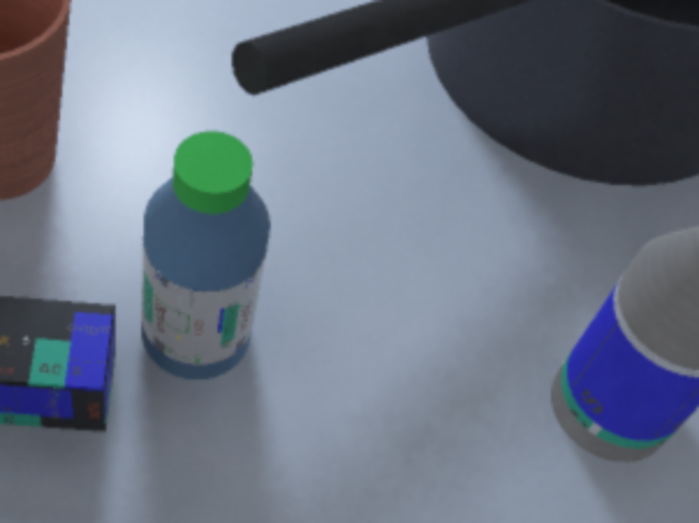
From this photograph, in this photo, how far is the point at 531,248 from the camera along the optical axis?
22.62 inches

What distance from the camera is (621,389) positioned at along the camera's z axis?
1.547ft

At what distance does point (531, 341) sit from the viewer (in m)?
0.54

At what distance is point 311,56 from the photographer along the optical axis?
1.431 feet

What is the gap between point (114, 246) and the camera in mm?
533

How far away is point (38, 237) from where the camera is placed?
529mm

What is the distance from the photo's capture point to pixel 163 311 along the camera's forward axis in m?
0.46

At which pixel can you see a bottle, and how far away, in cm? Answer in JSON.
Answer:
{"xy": [674, 329], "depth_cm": 43.2}

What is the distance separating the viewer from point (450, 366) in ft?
1.73
